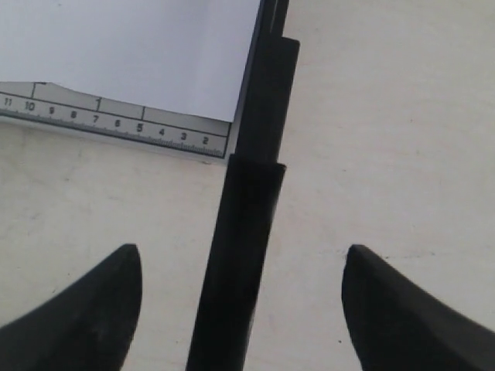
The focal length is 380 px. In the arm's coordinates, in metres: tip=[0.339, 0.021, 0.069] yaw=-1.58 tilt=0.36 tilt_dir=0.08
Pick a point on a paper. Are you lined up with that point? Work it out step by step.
Paper: pixel (164, 54)
Spot straight below the gripper: (244, 268)
Offset right in the image ≈ -0.039 m
Offset up in the image ≈ 0.084 m
Image right, in the arm's axes = (cos(yaw), sin(yaw)) = (cos(-1.58), sin(-1.58)) = (-0.009, -1.000)
Image up, in the arm's axes = (-sin(yaw), cos(yaw)) = (1.000, -0.009)
Move = offset right × image right + offset up × image up = -0.039 × (-0.009, -1.000) + 0.084 × (1.000, -0.009) = (0.084, 0.038) m
Target = tip + move = (0.339, 0.021) + (0.084, 0.038) = (0.423, 0.059) m
Distance to move = √(0.084² + 0.038²) = 0.092 m
Lined up (within 0.02 m)? 0.092 ≥ 0.02, so no
